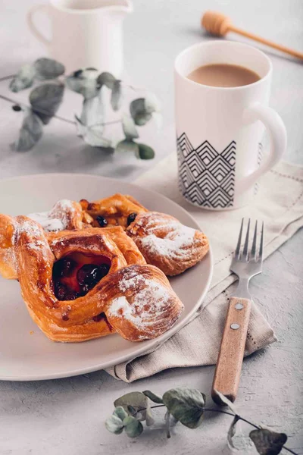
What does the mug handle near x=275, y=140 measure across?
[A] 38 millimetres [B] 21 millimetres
A
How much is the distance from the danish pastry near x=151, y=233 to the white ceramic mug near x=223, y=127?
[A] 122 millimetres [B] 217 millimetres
A
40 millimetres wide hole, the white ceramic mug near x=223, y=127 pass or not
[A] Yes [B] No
B
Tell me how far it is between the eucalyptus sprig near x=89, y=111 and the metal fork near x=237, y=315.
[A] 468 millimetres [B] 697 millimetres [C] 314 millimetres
C
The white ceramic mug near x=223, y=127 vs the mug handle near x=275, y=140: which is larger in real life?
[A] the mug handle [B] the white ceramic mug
B
